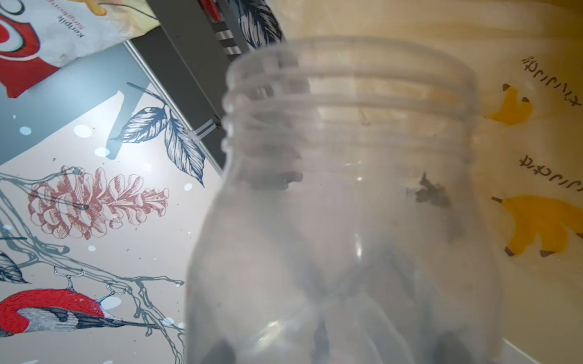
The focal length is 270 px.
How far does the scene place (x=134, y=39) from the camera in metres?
0.321

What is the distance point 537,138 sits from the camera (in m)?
0.204

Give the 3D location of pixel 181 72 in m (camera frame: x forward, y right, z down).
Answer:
(0.352, -0.127, -0.120)

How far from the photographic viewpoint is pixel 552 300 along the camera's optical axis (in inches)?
5.02

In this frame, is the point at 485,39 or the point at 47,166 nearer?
the point at 485,39

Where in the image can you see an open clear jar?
(344,231)

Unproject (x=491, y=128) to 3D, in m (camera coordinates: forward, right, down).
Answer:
(0.215, 0.169, -0.043)

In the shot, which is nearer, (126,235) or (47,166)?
(47,166)

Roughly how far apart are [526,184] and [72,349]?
2.358ft

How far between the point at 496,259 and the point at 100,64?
46.4cm

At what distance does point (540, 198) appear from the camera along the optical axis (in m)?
0.178

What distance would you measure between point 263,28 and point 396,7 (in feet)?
0.862

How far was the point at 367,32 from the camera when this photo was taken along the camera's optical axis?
0.673ft

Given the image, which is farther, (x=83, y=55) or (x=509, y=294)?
(x=83, y=55)

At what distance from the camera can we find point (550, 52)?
210 mm

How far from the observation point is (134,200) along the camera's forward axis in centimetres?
46.3

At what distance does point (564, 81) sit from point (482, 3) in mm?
106

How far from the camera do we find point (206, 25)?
245 millimetres
